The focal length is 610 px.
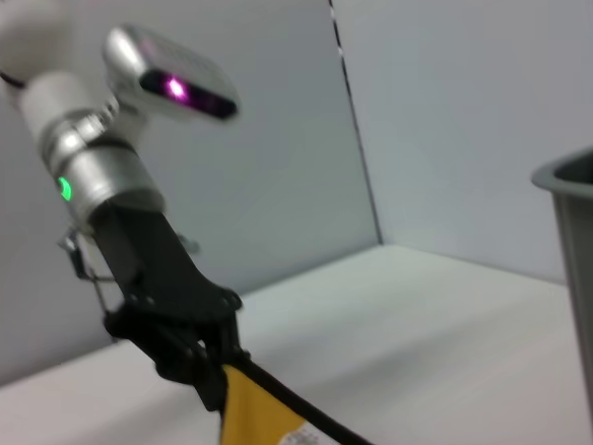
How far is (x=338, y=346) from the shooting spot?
0.594 m

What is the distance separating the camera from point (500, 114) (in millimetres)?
622

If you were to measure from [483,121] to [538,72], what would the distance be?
0.090 metres

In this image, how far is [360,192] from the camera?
35.22 inches

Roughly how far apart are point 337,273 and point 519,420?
420 millimetres

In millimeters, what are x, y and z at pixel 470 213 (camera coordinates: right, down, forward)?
(202, -10, 717)

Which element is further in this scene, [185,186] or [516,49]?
[185,186]

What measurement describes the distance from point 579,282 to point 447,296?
397mm

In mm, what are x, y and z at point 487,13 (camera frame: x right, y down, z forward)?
(183, -199, 592)

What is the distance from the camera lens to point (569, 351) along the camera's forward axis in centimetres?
50.2

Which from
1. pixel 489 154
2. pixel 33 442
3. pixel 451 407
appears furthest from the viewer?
pixel 489 154

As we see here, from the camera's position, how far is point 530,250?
653mm

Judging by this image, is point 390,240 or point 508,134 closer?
point 508,134

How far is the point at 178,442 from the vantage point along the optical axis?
1.628ft

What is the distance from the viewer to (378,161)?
85.0cm

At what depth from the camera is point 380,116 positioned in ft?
2.659

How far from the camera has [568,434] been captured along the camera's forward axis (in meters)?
0.398

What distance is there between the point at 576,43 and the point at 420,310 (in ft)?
0.956

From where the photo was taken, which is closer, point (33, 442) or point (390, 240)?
point (33, 442)

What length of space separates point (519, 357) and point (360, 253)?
403 millimetres

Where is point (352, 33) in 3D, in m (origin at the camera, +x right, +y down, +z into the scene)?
(0.073, -0.246, 0.802)

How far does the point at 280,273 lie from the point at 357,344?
0.942 ft

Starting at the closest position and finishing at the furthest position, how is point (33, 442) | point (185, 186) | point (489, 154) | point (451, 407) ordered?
point (451, 407) → point (33, 442) → point (489, 154) → point (185, 186)
